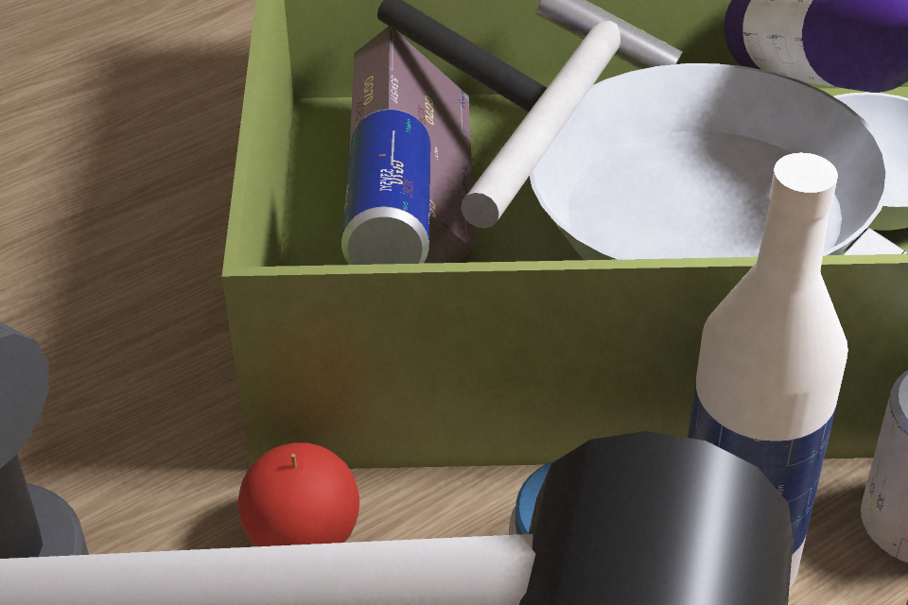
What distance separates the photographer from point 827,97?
1.133 m

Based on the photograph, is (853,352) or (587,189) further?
(587,189)

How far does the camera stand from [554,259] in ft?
3.841

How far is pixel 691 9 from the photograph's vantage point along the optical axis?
49.70 inches

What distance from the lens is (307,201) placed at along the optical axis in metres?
1.220

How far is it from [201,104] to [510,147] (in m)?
0.377

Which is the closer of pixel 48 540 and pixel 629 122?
pixel 48 540

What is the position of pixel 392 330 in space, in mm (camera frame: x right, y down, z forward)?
(-36, 16, 948)

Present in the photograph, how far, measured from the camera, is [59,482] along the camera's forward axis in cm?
102.7

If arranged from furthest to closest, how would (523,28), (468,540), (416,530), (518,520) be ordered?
(523,28), (416,530), (518,520), (468,540)

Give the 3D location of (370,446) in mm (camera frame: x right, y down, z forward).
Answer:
(-53, 91, 1019)

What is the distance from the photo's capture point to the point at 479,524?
100.0 centimetres

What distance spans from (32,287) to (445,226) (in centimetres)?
30.1

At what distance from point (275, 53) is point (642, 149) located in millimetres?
275

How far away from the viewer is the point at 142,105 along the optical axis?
131.4cm

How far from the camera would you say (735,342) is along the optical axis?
0.827 metres

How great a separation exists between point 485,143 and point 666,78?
6.54 inches
